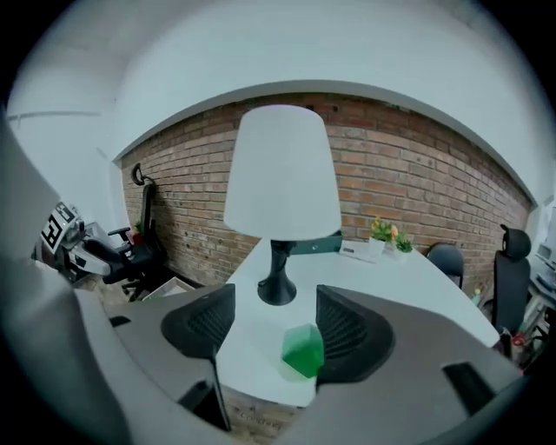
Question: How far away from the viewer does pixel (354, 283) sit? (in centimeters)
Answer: 33.4 cm

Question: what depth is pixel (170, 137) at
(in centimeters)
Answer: 75.9 cm

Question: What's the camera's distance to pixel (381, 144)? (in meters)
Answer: 0.469 m

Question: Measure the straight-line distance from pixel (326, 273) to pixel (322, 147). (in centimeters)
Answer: 36.0 cm

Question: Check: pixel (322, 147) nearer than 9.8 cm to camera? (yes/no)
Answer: no

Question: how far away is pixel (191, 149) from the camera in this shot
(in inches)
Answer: 28.9 in

